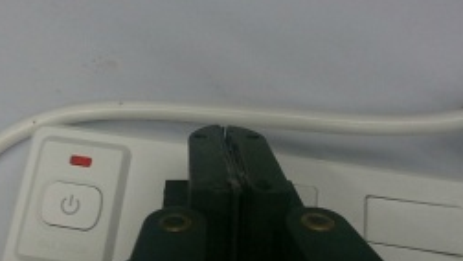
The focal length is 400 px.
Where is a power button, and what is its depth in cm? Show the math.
Location: (70, 203)
Opposite edges: (43, 202), (99, 210)
Apparent size = sqrt((99 - 43)**2 + (210 - 202)**2) = 57 px
Physical size ~ 1.8 cm
Depth = focal length * physical size / apparent size = 400 * 1.8 / 57 = 12.6 cm
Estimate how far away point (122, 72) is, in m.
0.16
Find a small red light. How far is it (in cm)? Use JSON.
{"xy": [81, 160], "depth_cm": 12.5}
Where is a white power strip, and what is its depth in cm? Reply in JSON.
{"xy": [445, 226], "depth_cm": 11.7}
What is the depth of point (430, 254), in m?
0.12
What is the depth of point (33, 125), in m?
0.15
